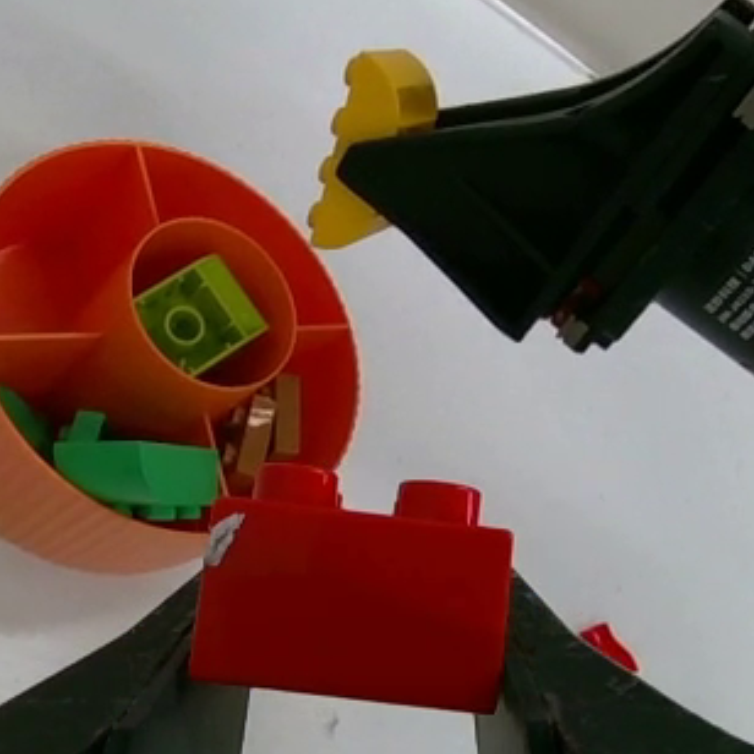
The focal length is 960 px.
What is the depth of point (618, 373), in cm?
64.4
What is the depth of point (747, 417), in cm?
73.1
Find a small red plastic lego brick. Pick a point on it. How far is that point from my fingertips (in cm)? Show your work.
Where the fingertips would meet: at (355, 578), depth ~ 14.9 cm
Small red plastic lego brick: at (329, 600), depth ~ 10.5 cm
Ahead = object depth - fingertip depth = 10.5 - 14.9 = -4.4 cm
Right of the fingertips ~ -0.1 cm
Down from the fingertips ~ -0.2 cm
Straight-line distance = sqrt(ahead**2 + right**2 + down**2) = sqrt((-4.4)**2 + (-0.1)**2 + (-0.2)**2) = 4.4 cm
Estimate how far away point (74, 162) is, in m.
0.33
